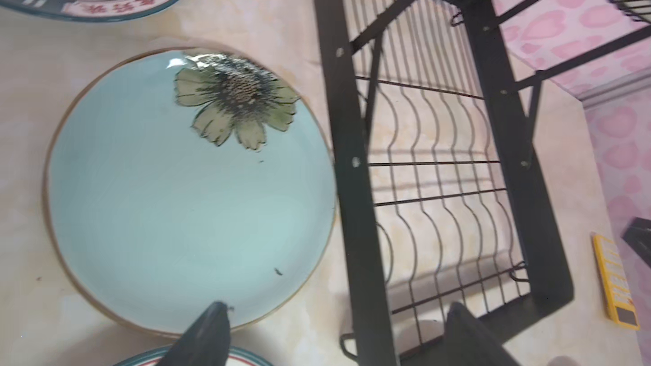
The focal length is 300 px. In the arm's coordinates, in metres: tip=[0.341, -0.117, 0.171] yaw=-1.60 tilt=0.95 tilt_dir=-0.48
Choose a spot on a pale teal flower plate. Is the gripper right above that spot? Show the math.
Pale teal flower plate: pixel (189, 196)
Where the gripper would land: (215, 292)
Error right in the picture ~ -0.027 m
Error up in the picture ~ 0.064 m
Picture right, in the arm's axes = (cos(yaw), sin(yaw)) = (cos(-1.60), sin(-1.60)) = (-0.029, -1.000)
Picture up, in the arm's axes = (-sin(yaw), cos(yaw)) = (1.000, -0.029)
Move = error right * picture right + error up * picture up = -0.027 * (-0.029, -1.000) + 0.064 * (1.000, -0.029) = (0.065, 0.025) m
Target = tip + move = (0.341, -0.117) + (0.065, 0.025) = (0.406, -0.092) m
Length of the move = sqrt(0.065**2 + 0.025**2) = 0.070 m
Lined up (within 0.02 m)? 0.070 >= 0.02, so no
